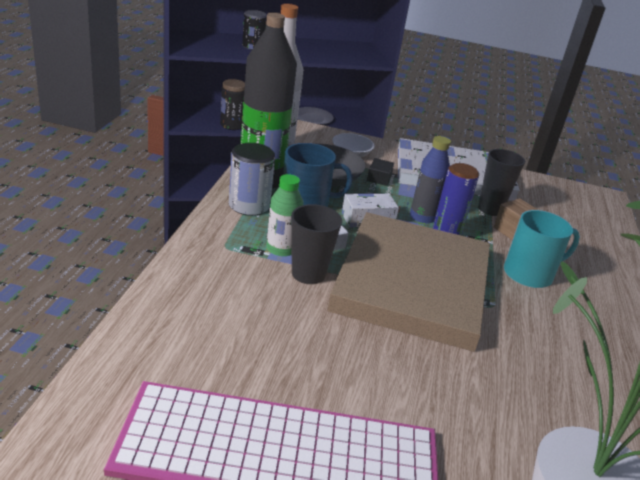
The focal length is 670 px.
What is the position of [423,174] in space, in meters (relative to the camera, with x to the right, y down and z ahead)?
(0.184, -0.116, 1.184)

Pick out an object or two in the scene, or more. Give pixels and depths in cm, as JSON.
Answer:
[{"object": "bowl", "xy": [354, 143], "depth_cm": 145.0}, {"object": "mug", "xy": [314, 175], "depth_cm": 114.8}]

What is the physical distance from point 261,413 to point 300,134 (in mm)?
824

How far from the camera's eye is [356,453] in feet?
2.47

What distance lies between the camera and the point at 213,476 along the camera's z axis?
0.70m

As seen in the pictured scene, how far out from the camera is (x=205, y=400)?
0.79 metres

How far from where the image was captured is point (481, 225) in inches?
49.10

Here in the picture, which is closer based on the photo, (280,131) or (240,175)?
(240,175)

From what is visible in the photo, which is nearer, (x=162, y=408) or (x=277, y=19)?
(x=162, y=408)

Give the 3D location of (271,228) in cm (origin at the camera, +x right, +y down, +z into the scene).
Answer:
(-7.7, -1.8, 106.4)

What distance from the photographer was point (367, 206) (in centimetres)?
117.0

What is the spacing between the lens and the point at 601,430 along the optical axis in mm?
660

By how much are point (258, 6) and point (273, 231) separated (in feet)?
4.72

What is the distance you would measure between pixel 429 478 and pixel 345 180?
647 mm

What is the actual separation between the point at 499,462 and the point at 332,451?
0.20 metres

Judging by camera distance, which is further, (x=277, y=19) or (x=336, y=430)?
(x=277, y=19)

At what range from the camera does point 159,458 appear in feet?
2.34

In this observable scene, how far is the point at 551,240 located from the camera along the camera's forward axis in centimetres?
104.8
